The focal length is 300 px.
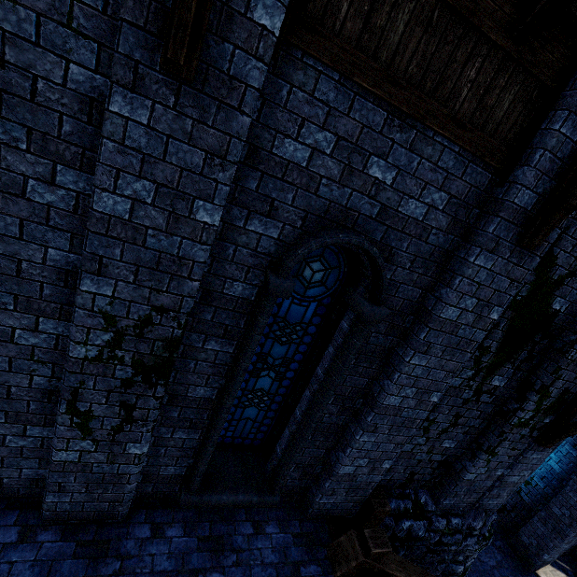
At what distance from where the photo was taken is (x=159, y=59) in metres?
2.10

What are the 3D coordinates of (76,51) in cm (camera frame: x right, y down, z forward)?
(-156, -173, 221)

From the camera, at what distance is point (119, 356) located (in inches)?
119

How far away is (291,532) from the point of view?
479cm

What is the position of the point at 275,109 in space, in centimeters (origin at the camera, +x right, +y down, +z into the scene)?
(-11, -157, 265)

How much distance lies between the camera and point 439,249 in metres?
3.67

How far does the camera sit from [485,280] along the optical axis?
12.1 ft

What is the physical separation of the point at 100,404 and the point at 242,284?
200cm

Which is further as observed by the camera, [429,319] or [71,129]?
[429,319]

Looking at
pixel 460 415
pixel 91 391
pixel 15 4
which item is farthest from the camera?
pixel 460 415

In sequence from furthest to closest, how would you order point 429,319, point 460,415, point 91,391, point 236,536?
point 460,415, point 236,536, point 429,319, point 91,391

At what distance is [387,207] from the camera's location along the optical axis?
328 cm

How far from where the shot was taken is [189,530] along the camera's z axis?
14.0ft

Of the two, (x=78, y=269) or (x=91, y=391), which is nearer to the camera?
(x=78, y=269)

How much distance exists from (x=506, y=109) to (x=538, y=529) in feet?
41.6

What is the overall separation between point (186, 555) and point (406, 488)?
428cm

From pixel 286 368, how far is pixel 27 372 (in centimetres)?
307

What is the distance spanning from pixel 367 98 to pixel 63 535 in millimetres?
6095

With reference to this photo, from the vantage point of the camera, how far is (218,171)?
8.17 ft

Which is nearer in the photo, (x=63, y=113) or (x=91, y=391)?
(x=63, y=113)

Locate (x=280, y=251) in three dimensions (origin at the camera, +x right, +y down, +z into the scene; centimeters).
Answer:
(-8, -40, 322)

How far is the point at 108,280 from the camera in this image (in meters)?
2.67

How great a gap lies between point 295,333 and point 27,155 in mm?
3354
